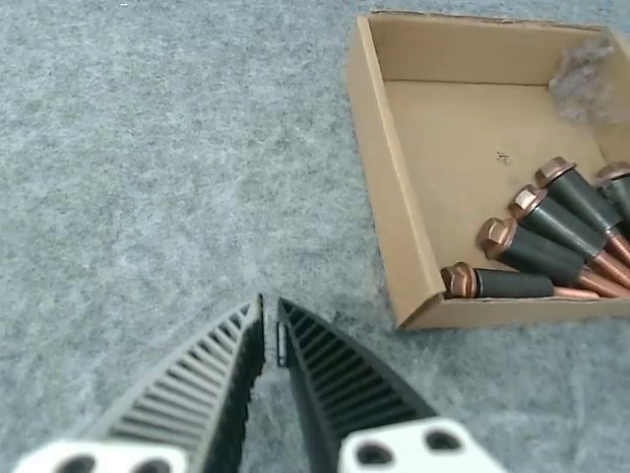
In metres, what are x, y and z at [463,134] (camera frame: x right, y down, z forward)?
(0.079, -0.055, 0.234)

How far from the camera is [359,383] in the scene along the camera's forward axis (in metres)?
0.090

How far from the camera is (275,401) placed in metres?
0.162

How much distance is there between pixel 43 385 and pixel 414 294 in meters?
0.135

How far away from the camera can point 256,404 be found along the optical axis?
16.0 centimetres

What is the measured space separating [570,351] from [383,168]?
107mm

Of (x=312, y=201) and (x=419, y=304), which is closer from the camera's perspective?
(x=419, y=304)

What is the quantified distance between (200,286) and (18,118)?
12.5 cm

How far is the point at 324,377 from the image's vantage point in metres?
0.094

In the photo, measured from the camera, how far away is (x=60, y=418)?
0.152m

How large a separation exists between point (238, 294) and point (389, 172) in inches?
3.09

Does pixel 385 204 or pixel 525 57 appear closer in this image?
pixel 385 204

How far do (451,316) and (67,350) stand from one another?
0.469ft

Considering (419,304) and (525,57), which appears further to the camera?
(525,57)

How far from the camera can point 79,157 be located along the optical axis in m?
0.204

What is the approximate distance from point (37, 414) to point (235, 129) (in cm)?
14.5

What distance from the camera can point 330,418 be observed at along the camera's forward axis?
0.083m

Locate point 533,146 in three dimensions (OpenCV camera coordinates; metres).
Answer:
(0.116, -0.049, 0.236)

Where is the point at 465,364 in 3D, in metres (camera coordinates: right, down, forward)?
(0.060, 0.049, 0.176)

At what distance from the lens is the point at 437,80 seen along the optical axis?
251 mm

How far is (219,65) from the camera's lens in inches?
9.50
